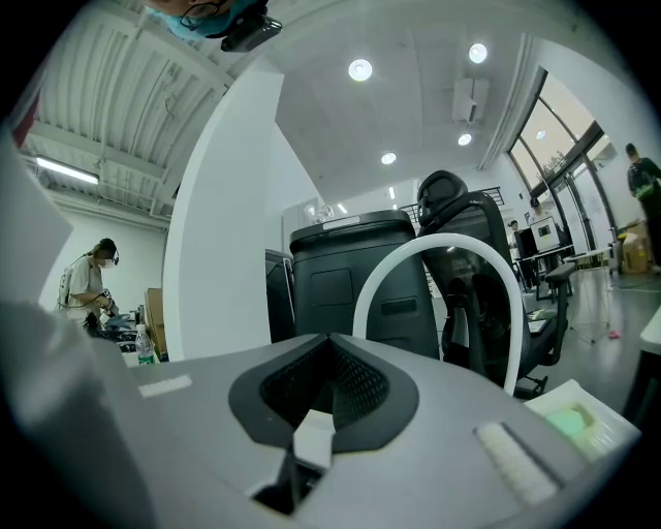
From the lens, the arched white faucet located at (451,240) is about fifteen centimetres away.
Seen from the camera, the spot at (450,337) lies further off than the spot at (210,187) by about twenty-two centimetres.
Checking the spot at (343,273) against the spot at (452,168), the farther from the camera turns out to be the spot at (452,168).
